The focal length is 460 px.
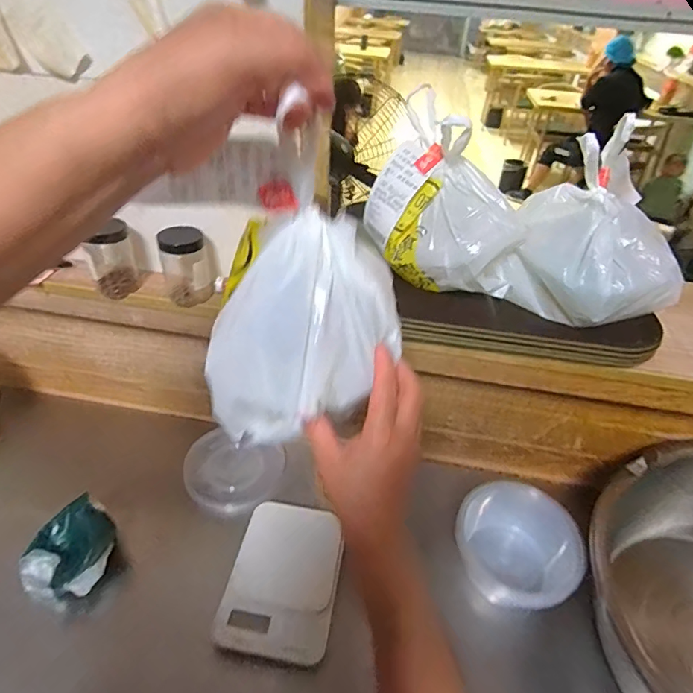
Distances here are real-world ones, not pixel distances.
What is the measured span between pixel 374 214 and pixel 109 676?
2.201 feet

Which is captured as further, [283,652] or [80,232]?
[283,652]

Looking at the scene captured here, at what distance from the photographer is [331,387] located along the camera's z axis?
1.152ft

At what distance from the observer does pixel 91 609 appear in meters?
0.645

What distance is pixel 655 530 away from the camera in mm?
706

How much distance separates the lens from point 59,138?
0.698 feet

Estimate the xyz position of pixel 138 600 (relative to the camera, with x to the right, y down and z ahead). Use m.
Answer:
(-0.295, 0.360, 0.655)

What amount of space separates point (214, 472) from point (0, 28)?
651 mm

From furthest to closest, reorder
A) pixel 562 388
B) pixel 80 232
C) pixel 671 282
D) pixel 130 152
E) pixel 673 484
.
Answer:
pixel 673 484
pixel 562 388
pixel 671 282
pixel 80 232
pixel 130 152

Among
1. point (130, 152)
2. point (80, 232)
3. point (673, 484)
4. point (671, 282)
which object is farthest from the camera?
point (673, 484)

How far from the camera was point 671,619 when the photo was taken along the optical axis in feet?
2.348

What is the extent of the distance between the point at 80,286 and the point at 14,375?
37.1 cm

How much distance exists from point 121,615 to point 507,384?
627 mm

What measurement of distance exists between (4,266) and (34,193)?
0.148 feet

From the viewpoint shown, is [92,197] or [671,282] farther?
[671,282]

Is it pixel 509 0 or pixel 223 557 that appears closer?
pixel 509 0

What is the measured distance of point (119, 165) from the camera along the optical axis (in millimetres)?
229

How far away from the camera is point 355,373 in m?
0.363

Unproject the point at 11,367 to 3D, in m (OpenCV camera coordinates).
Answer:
(-0.639, 0.040, 0.878)

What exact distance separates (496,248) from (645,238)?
0.177 meters

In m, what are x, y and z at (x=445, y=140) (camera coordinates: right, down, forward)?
(0.111, -0.231, 0.518)

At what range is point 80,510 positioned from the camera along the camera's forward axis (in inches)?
25.87

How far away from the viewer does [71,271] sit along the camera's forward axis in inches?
26.82
